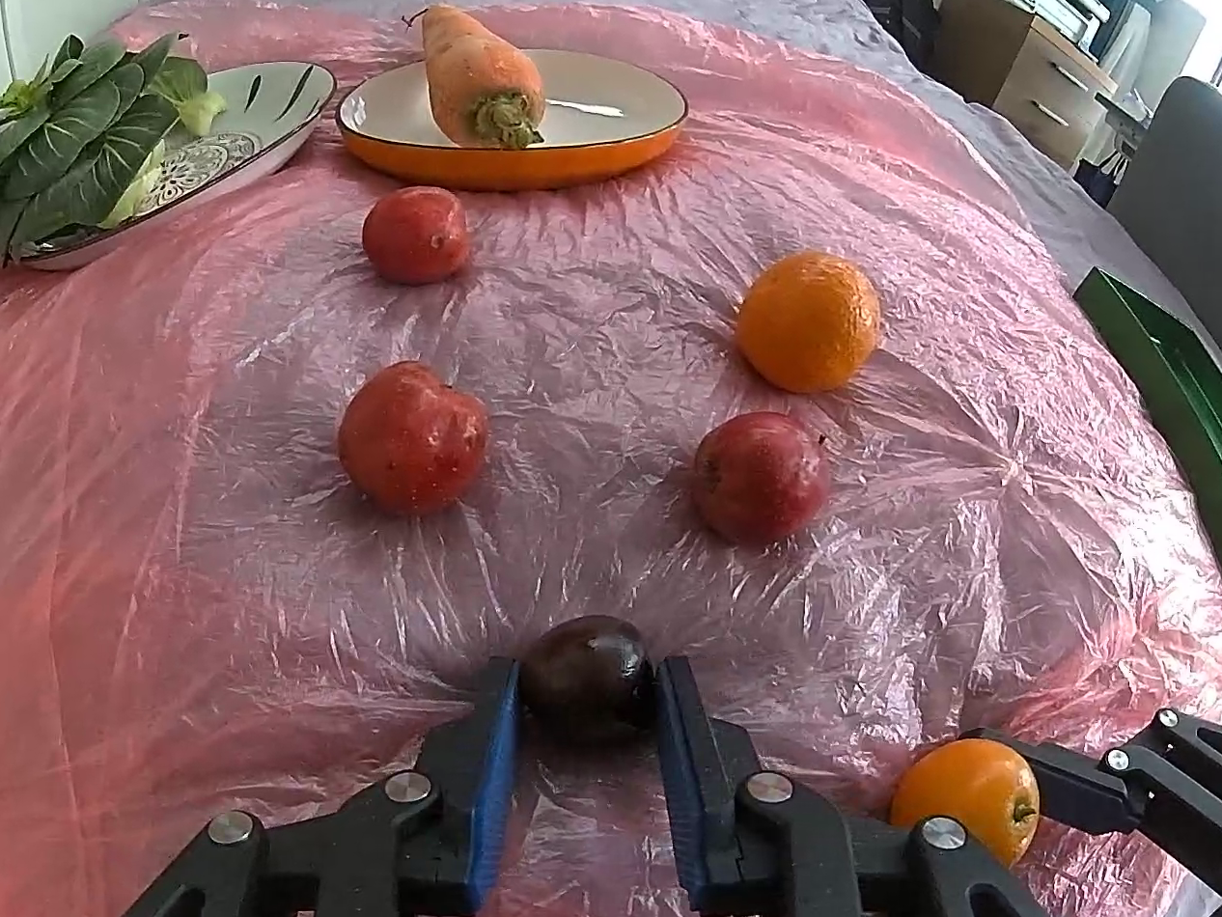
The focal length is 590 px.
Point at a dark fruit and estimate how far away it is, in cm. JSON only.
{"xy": [588, 679], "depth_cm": 10.6}
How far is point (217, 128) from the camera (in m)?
0.24
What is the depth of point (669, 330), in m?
0.17
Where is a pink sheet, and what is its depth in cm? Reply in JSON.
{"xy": [164, 622], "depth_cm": 10.0}
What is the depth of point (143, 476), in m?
0.11
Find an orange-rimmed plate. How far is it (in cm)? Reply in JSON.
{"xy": [615, 117], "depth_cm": 24.0}
